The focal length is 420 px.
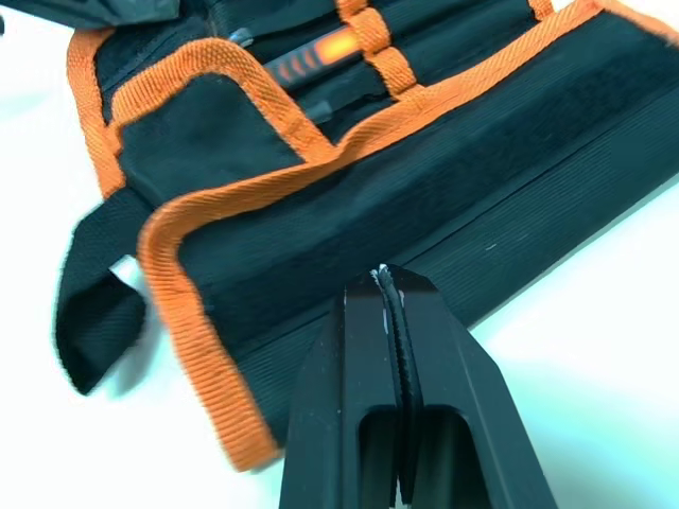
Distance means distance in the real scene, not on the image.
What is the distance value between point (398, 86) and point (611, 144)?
65mm

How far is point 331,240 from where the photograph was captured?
0.105 m

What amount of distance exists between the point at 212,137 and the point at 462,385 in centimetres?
9.9

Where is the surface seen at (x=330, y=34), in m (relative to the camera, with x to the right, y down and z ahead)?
(-0.003, -0.071, 0.136)

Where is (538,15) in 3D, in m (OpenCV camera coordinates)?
(0.067, -0.080, 0.138)

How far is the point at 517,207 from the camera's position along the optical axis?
111 millimetres

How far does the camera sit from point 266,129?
0.125 metres

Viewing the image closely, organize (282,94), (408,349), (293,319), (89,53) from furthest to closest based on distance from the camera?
(89,53) > (282,94) > (293,319) > (408,349)

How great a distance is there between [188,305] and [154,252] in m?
0.016

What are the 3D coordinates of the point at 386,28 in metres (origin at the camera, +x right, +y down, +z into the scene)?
(0.016, -0.074, 0.136)

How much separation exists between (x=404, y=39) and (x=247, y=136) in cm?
6.1

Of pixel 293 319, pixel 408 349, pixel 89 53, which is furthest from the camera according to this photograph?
pixel 89 53

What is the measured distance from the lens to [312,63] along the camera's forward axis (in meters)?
0.132

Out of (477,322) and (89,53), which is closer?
(477,322)

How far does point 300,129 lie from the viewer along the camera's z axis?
0.124m

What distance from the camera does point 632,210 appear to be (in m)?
0.116

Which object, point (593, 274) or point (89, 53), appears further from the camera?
point (89, 53)

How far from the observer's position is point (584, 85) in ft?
0.396

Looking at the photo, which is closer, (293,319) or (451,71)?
(293,319)

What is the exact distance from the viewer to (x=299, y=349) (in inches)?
3.76

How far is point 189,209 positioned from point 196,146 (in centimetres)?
2.7

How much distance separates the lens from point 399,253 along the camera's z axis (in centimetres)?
10.8

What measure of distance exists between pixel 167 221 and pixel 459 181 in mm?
77
